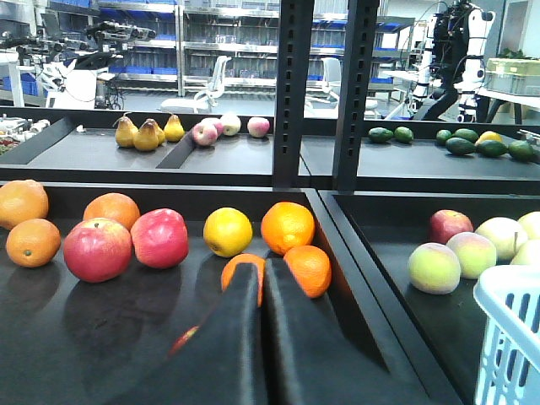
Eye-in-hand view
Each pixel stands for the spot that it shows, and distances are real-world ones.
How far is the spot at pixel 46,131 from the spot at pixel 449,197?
1201mm

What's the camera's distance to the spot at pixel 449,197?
864mm

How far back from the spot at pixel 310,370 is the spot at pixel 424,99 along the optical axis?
2755mm

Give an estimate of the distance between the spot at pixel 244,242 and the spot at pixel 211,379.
644mm

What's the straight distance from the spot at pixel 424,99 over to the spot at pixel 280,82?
2310mm

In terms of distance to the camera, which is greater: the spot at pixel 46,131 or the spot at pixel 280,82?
The spot at pixel 46,131

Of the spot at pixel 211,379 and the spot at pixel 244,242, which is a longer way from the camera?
The spot at pixel 244,242

